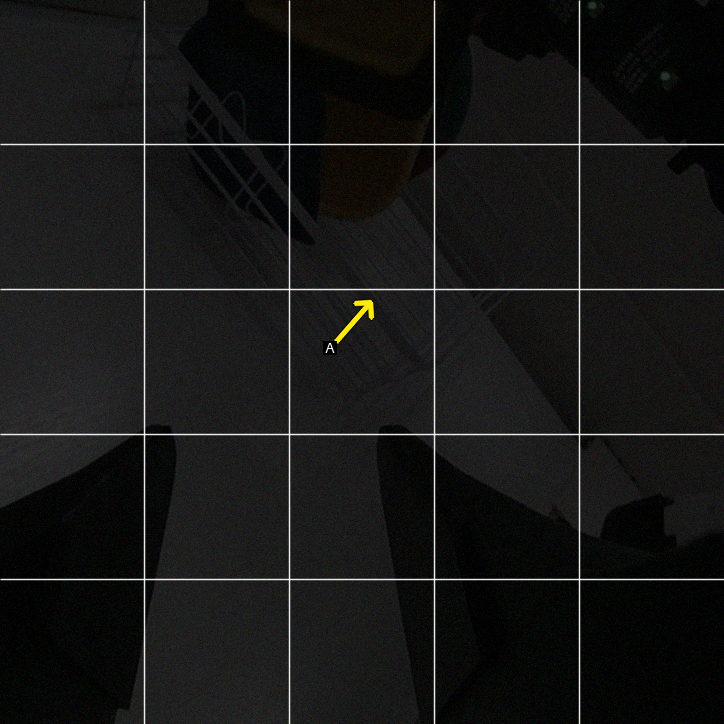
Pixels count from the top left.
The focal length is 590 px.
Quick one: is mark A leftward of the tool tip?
nope
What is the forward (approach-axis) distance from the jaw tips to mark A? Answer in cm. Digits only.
25.4
